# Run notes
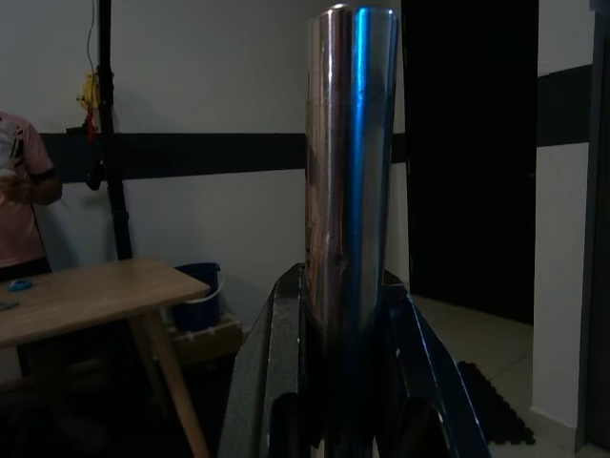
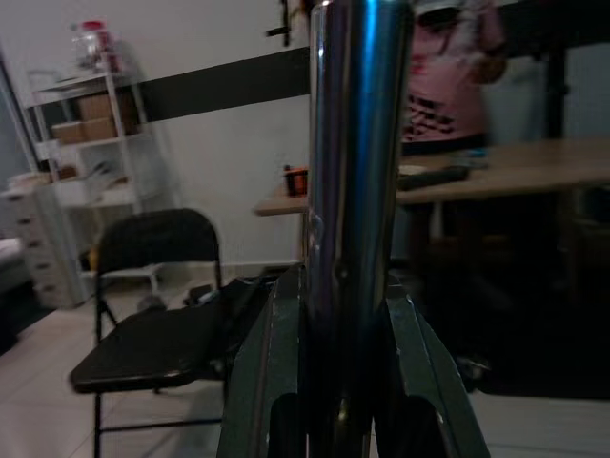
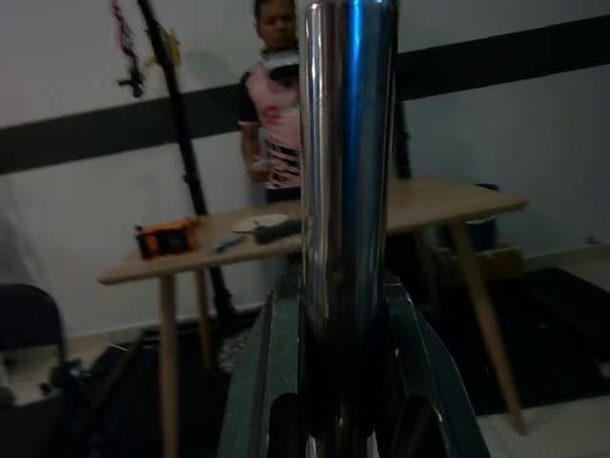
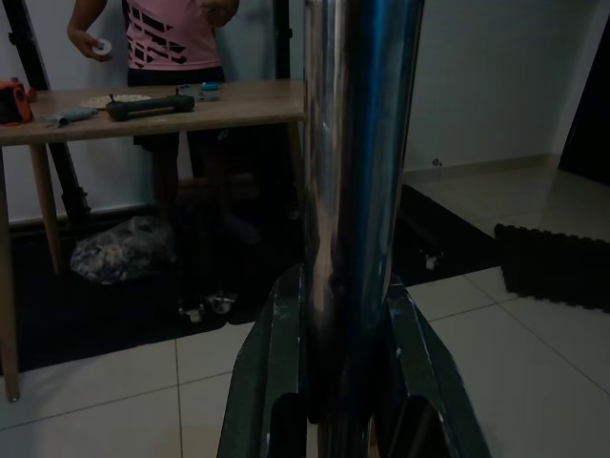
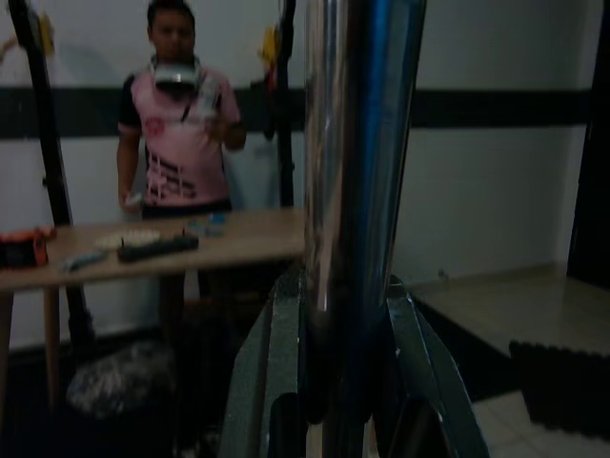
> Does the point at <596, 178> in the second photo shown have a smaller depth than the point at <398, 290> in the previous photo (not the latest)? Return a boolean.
False
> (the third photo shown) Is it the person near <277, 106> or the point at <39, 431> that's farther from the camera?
person near <277, 106>
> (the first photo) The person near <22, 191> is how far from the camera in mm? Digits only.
1118
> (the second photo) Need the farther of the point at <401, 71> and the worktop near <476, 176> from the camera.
worktop near <476, 176>
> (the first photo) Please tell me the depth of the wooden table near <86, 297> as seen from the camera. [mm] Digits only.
958
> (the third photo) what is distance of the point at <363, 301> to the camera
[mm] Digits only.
72
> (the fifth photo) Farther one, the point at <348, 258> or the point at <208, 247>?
point at <208, 247>
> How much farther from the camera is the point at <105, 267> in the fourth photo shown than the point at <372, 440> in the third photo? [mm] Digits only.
1245
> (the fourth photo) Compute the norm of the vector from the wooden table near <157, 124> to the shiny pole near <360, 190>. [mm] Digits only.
837
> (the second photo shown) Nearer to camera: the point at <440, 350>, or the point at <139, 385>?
point at <440, 350>
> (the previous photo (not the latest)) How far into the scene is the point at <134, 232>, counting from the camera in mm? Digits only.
1391
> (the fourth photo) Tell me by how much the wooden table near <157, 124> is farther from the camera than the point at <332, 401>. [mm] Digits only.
729
